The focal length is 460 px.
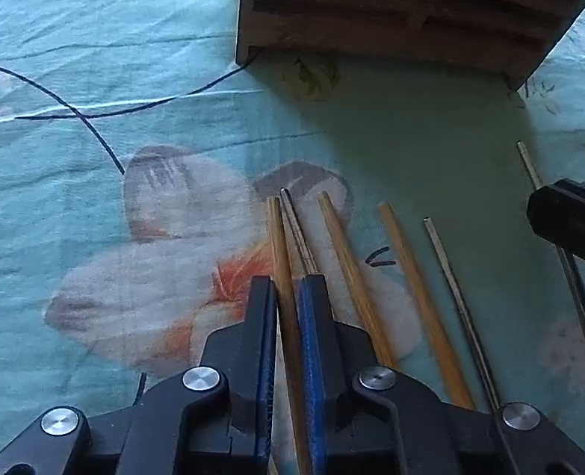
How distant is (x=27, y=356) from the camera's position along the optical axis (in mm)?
126

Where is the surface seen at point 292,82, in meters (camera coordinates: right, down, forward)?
(0.000, -0.063, 0.183)

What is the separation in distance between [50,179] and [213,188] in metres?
0.059

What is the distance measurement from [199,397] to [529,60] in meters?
0.207

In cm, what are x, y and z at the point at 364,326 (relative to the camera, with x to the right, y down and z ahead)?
(2.4, 3.0, 15.0)

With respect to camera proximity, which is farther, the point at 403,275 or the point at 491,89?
the point at 491,89

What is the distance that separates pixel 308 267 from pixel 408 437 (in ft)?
0.306

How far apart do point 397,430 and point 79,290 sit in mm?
110

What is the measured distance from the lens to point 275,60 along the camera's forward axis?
18.6 centimetres

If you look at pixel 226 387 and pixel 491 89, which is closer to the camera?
pixel 226 387

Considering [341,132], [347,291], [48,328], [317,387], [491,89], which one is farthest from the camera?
[491,89]

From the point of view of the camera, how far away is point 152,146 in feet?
0.528

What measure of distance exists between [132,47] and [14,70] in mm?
53

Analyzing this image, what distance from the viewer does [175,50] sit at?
7.04 inches

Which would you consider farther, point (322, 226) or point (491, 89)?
point (491, 89)

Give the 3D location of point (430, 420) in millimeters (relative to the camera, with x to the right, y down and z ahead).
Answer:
(22, 30, 69)

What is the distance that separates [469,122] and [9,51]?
0.210m

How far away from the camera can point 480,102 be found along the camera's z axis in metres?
0.201

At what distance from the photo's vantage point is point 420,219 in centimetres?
17.0

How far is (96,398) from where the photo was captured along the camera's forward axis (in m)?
0.126

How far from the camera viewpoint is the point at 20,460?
0.181ft

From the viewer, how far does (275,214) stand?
0.160 metres

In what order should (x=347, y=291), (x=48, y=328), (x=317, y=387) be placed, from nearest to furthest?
(x=317, y=387) → (x=48, y=328) → (x=347, y=291)
